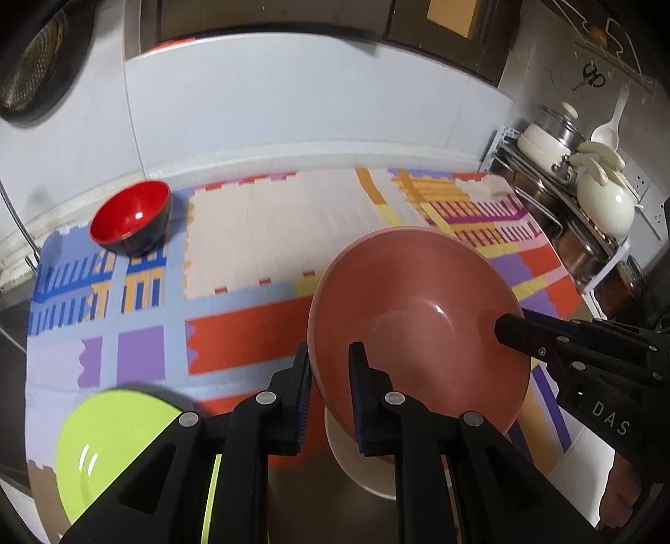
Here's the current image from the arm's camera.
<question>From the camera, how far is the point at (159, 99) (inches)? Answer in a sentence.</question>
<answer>From the lens, the point at (159, 99) is about 8.4 inches away.</answer>
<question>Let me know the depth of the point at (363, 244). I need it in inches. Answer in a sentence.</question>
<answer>The estimated depth of the point at (363, 244) from the camera is 5.2 inches.</answer>
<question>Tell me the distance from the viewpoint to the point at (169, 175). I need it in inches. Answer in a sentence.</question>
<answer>The estimated depth of the point at (169, 175) from the camera is 11.9 inches.</answer>
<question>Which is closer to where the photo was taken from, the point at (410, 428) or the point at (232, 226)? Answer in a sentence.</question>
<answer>Of the two, the point at (410, 428) and the point at (232, 226), the one nearest the camera is the point at (410, 428).</answer>
